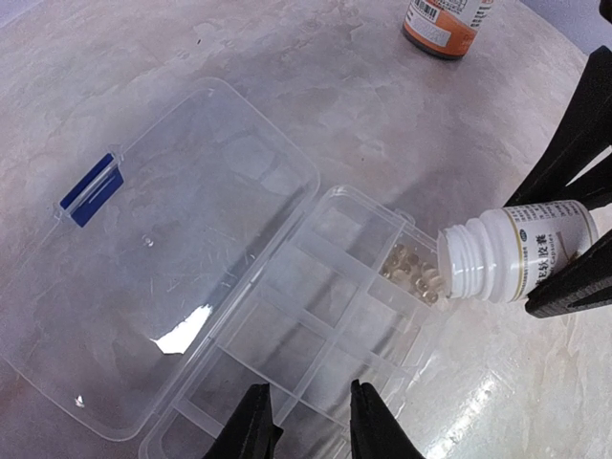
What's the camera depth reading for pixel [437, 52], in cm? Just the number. 20.1
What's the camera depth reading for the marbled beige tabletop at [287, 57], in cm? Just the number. 18.6
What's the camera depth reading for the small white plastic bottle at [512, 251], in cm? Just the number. 9.0
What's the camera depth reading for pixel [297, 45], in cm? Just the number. 19.2
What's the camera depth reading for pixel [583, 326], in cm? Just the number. 13.8
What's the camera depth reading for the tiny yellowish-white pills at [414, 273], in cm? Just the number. 13.9
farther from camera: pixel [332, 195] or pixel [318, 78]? pixel [318, 78]
